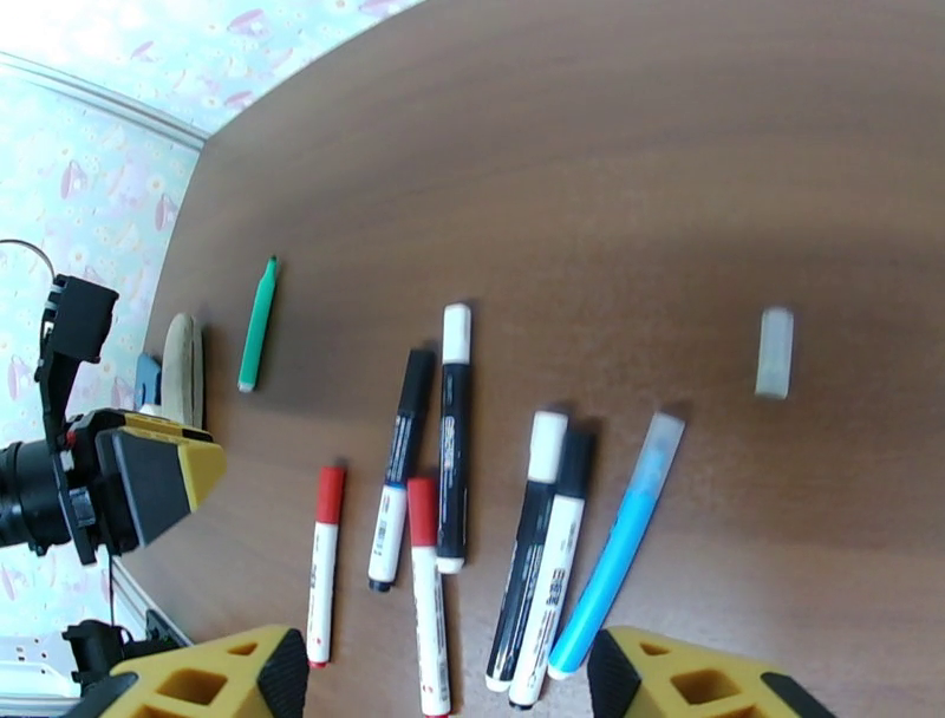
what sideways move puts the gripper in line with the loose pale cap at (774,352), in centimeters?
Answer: right: 13.2 centimeters
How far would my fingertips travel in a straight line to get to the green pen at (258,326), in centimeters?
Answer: 37.6 centimeters
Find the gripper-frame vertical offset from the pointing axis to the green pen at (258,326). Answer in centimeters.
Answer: down: 4.6 centimeters
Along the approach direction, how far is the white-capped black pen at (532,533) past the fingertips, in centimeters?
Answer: 11.7 centimeters
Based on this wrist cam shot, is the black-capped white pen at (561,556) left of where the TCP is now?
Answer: no
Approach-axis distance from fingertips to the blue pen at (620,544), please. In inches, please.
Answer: 3.7 inches
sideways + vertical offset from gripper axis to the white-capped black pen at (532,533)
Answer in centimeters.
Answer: right: 3.2 centimeters, down: 7.8 centimeters
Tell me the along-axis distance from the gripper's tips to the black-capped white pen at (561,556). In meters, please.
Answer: 0.103 meters
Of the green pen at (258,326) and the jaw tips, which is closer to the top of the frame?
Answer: the green pen at (258,326)
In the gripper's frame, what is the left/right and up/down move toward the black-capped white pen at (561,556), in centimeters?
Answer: right: 4.5 centimeters, down: 8.1 centimeters
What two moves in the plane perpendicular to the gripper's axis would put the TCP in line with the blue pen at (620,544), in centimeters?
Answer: right: 6.8 centimeters, down: 6.7 centimeters
